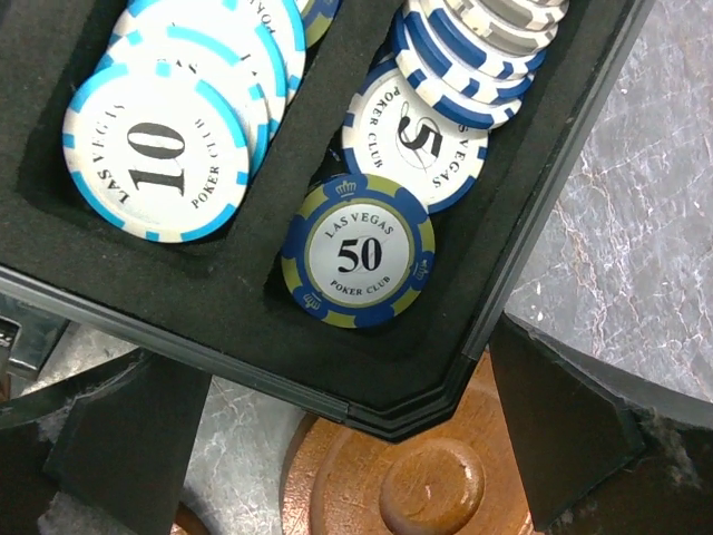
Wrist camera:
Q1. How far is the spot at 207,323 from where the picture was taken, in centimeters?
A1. Roughly 10.3 centimeters.

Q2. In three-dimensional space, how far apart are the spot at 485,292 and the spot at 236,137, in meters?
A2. Roughly 0.069 meters.

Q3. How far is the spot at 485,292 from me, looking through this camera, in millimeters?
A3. Roughly 120 millimeters.

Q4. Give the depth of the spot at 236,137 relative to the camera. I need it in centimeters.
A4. Roughly 10.2 centimeters.

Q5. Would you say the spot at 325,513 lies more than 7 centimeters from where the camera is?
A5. Yes.

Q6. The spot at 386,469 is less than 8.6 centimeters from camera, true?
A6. No.

